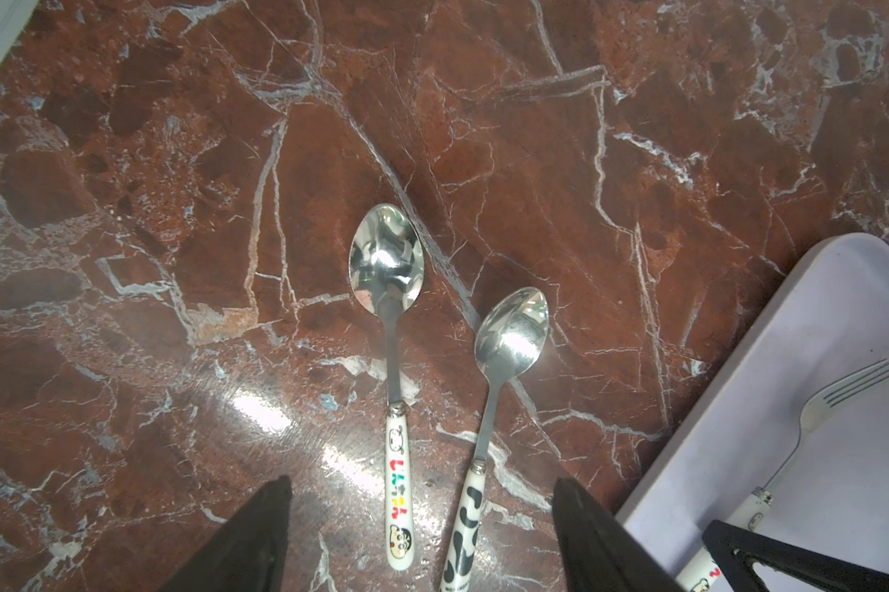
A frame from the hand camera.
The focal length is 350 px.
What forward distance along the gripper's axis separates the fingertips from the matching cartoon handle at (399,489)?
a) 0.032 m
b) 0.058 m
b)
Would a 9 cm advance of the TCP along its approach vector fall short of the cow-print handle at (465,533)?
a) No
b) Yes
a)
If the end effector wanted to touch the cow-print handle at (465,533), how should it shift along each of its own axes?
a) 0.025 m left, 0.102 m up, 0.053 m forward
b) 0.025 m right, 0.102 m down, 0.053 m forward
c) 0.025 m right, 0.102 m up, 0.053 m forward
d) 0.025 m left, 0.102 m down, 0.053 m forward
b)
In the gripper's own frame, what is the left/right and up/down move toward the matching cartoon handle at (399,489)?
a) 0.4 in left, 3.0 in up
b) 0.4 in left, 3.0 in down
b)
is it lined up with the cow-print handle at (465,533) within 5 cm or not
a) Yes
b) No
b)
